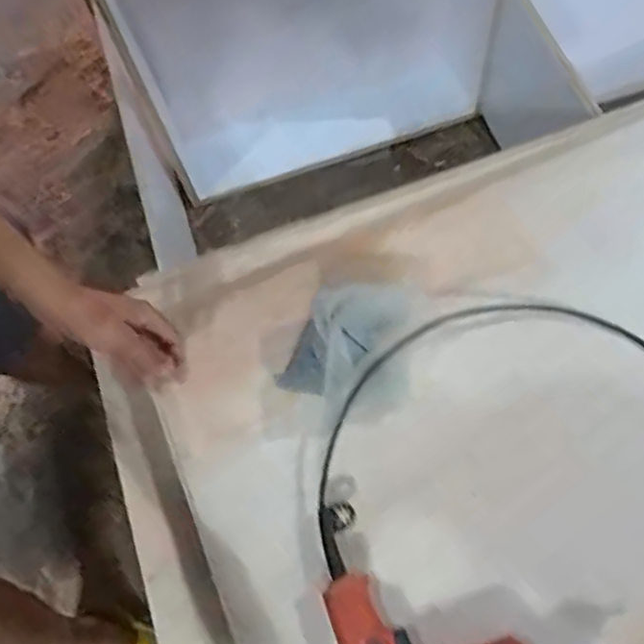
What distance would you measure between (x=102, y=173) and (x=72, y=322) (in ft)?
3.099

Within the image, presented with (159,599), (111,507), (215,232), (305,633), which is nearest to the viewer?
(305,633)

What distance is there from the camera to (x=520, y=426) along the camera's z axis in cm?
63.3

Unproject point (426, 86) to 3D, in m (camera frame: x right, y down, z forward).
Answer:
(0.231, -0.506, 1.354)

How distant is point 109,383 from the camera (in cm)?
75.5

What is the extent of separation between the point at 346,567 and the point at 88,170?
3.684 ft

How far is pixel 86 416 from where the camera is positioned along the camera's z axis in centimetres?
110.5

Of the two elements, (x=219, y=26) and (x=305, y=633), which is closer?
(x=305, y=633)

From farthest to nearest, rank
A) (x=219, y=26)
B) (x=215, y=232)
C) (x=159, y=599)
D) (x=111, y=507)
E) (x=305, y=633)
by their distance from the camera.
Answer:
(x=219, y=26), (x=215, y=232), (x=111, y=507), (x=159, y=599), (x=305, y=633)

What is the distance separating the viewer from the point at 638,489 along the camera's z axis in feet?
1.945

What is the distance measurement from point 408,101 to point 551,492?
3.399ft

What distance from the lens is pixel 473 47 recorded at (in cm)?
123.4

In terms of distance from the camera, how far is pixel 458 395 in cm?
65.5

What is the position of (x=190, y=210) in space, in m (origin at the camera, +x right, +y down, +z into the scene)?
(-0.269, -0.227, 1.311)

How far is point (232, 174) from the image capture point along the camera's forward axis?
1641mm

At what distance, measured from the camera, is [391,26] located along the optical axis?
1.369m

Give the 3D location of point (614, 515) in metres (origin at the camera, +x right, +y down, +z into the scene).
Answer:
(0.295, 0.195, 0.585)

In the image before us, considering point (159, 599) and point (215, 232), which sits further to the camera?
point (215, 232)

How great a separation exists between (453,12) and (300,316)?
2.781 feet

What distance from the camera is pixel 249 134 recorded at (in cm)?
161.5

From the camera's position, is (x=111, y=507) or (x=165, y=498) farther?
(x=111, y=507)

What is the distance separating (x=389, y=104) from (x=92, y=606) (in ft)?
3.882

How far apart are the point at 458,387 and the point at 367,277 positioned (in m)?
0.169
